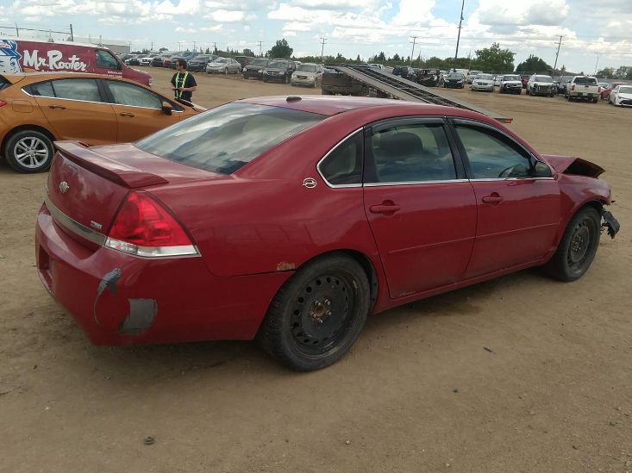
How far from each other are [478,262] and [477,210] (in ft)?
1.34

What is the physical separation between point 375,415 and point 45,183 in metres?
6.36

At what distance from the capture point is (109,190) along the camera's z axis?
9.61 ft

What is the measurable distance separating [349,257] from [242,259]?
29.1 inches

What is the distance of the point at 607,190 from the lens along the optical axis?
5274 mm

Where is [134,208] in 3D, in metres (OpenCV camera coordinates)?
(-0.87, -0.13, 2.79)

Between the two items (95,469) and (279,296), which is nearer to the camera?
(95,469)

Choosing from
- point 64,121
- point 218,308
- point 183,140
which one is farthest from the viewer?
point 64,121

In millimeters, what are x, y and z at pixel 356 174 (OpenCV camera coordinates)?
(242, -371, 3474)

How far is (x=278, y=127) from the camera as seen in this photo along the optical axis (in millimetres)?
3599

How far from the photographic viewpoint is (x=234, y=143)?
140 inches

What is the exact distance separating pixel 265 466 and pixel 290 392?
62 centimetres

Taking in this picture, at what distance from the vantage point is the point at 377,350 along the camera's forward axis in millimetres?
3785

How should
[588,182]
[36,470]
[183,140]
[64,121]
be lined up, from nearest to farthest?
[36,470]
[183,140]
[588,182]
[64,121]

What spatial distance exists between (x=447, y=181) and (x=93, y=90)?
6.58 metres

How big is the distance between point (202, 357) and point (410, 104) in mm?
2174

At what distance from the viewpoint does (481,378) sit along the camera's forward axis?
352 centimetres

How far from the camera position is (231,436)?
112 inches

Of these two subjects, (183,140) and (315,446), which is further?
(183,140)

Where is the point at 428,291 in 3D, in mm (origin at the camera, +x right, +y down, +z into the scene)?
(777, 379, 4007)

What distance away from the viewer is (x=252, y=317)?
3109 millimetres

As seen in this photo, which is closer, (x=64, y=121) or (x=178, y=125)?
(x=178, y=125)

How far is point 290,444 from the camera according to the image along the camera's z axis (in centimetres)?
281
